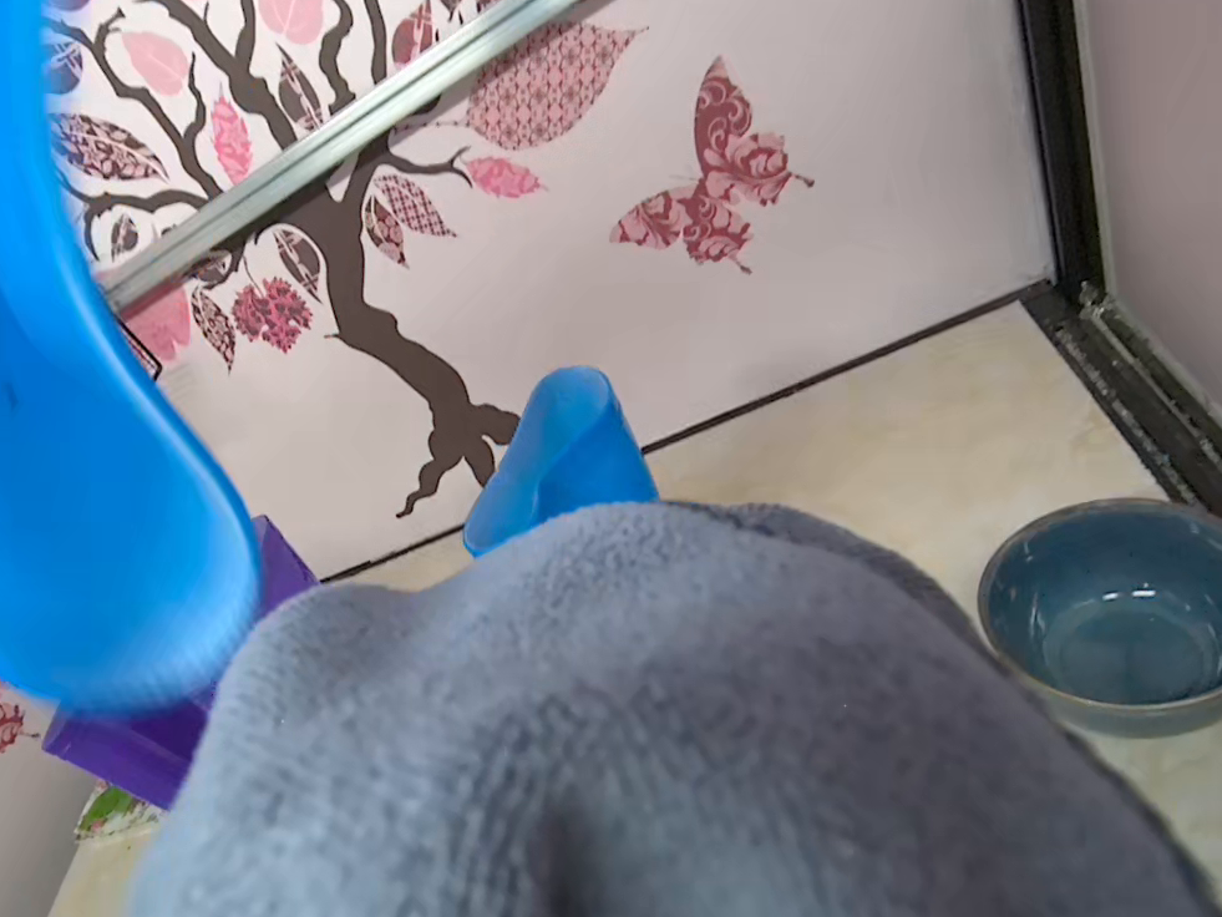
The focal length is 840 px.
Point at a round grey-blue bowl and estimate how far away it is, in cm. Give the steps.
Pixel: (1132, 616)
Edges: (1132, 500), (1132, 735)
Size in pixels = 735 - 500 = 235 px
Physical size ≈ 14.1 cm
Depth = focal length · physical size / size in pixels = 840 · 14.1 / 235 = 50.4 cm
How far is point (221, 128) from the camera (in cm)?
79.6
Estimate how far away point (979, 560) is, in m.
0.62
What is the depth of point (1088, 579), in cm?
54.1
